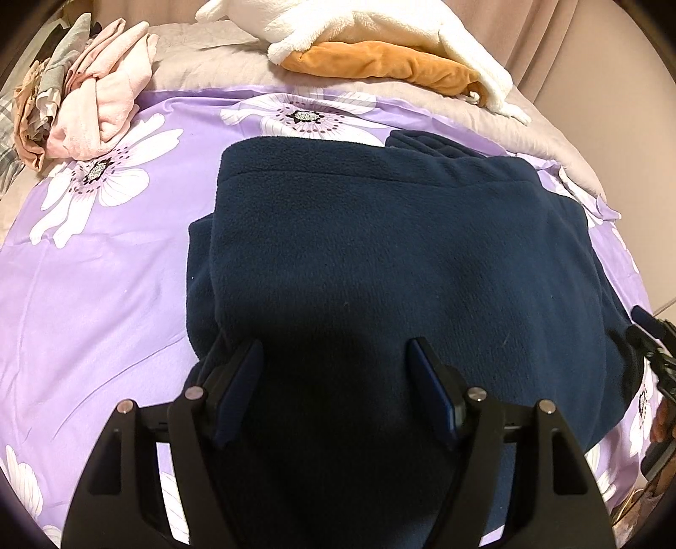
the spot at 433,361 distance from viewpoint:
8.9 centimeters
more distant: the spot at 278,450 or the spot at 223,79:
the spot at 223,79
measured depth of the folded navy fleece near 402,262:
11.7 centimeters
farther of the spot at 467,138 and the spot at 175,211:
the spot at 467,138
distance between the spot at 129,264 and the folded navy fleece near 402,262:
20.1 centimeters
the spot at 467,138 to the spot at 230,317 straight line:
39.4 centimeters
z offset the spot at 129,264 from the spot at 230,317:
5.9 centimeters
